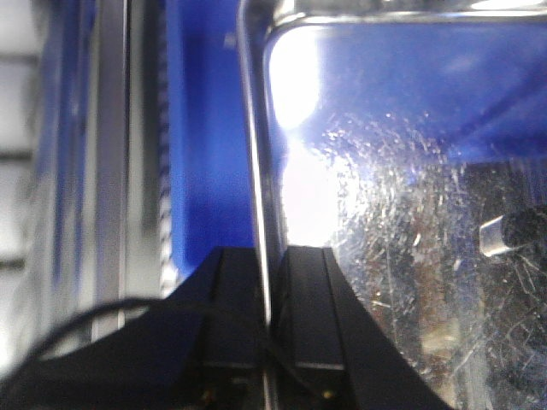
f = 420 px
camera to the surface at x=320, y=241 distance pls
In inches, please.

Roughly 5.5 in.

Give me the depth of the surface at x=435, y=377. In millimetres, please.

Roughly 144 mm.

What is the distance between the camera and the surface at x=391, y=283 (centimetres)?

Roughly 14.7 cm.

